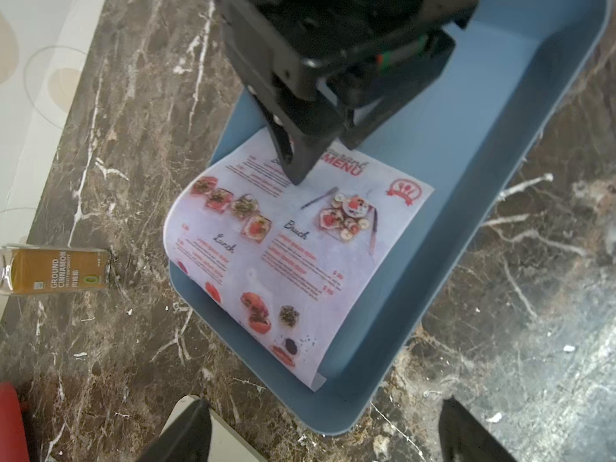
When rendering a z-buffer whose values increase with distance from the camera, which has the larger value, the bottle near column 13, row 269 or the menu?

the bottle

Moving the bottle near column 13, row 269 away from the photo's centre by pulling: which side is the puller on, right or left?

left

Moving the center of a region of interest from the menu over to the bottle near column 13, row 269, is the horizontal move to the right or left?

left

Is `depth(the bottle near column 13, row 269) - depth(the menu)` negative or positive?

positive

